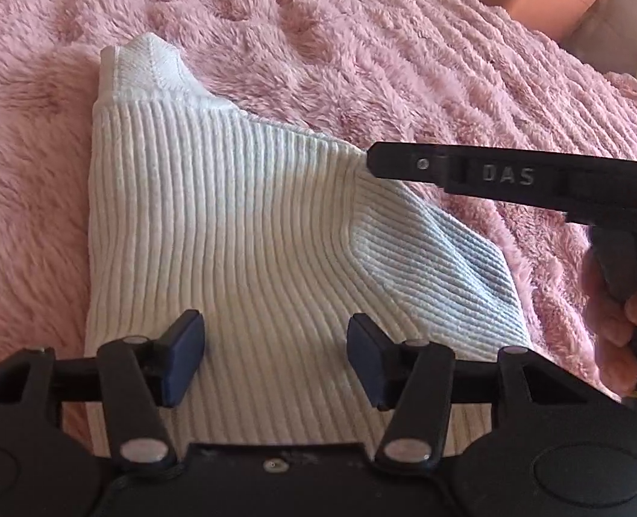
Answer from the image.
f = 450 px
The additional distance from the camera to point [536, 257], beyond point [417, 425], is twenty-six centimetres.
The scene depth at point [181, 90] is twenty-two centimetres.
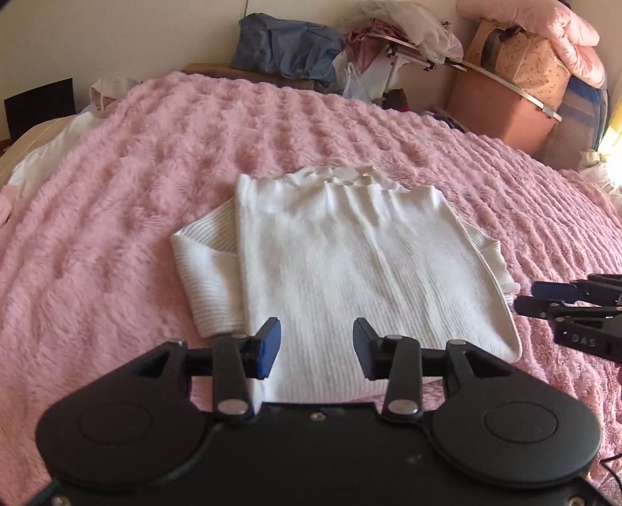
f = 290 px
The additional distance from the camera to point [429, 51], beyond point [174, 197], is seventy centimetres.
The scene depth at point [169, 43] is one hundred ten centimetres.
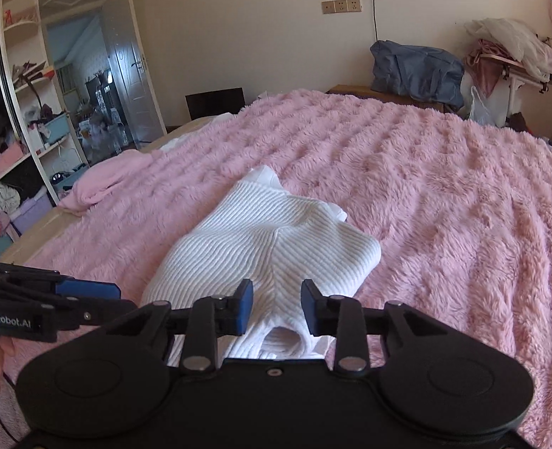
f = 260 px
The additional distance from the camera to point [256, 78], beyond point [463, 50], is eighty-seven centimetres.
The scene depth at point [358, 47] is one hundred thirty-one centimetres.
